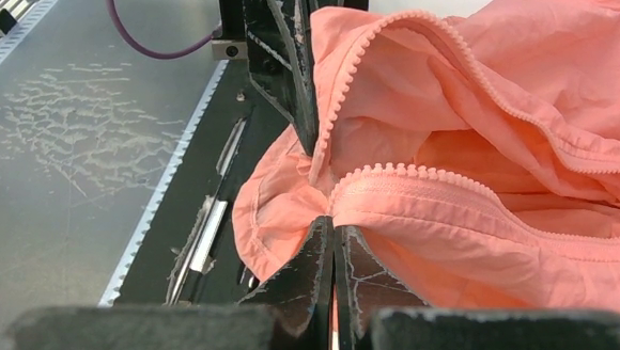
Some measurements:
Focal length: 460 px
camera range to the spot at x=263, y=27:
0.218 metres
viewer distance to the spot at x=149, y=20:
0.650 metres
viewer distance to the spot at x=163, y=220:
0.431 metres
